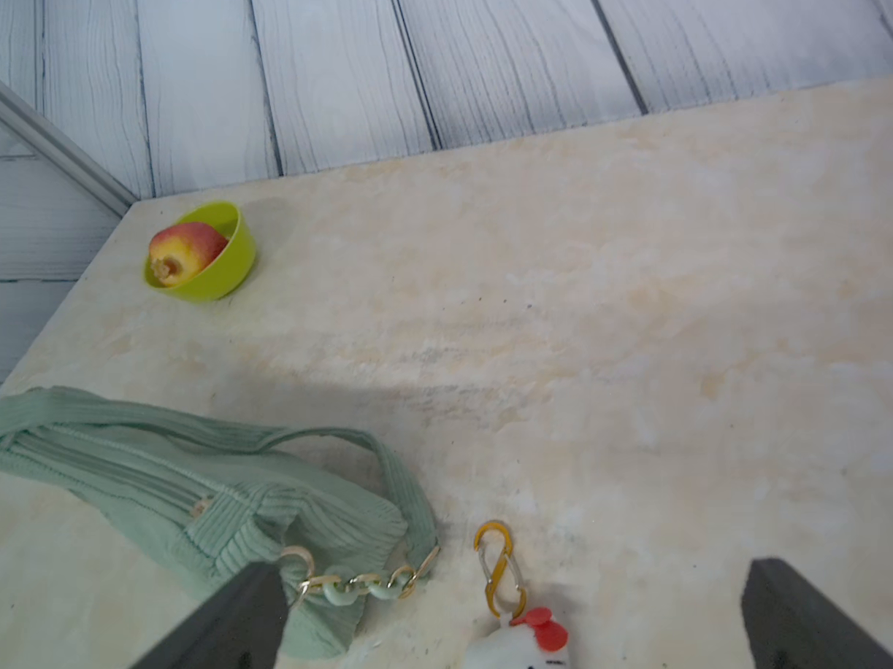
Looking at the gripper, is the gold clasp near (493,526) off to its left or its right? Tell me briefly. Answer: Going by the photo, left.
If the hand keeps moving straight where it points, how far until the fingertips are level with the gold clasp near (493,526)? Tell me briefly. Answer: 14.7 cm.
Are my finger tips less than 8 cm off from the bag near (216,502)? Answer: no
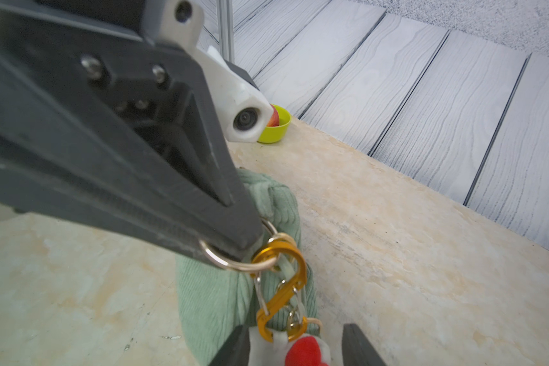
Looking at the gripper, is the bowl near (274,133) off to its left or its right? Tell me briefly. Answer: Going by the photo, left.
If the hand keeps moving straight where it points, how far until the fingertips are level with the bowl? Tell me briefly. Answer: 38.9 cm.
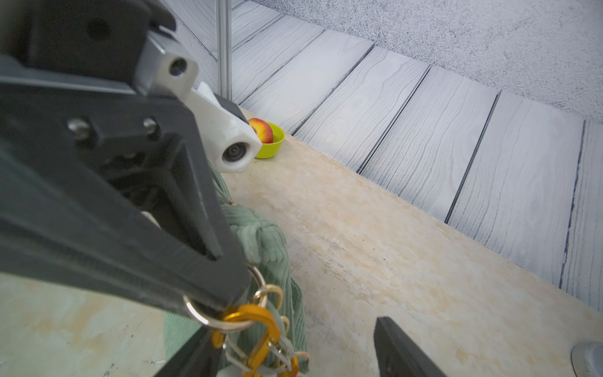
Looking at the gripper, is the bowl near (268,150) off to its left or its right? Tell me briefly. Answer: Going by the photo, left.
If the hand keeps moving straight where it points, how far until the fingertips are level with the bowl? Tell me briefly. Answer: 37.7 cm.
